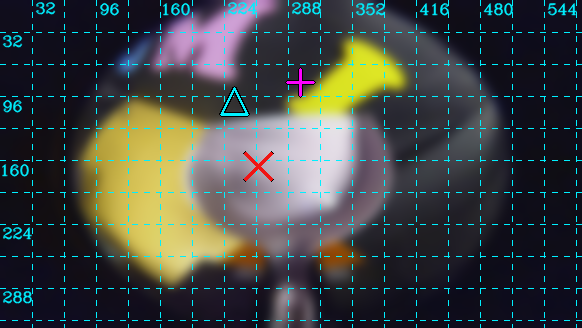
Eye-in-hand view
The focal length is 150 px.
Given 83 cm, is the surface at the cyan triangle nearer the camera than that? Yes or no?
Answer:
Yes.
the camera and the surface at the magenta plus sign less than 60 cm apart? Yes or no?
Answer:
Yes.
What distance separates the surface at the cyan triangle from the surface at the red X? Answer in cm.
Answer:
About 34.8 cm.
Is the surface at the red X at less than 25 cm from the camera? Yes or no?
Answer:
Yes.
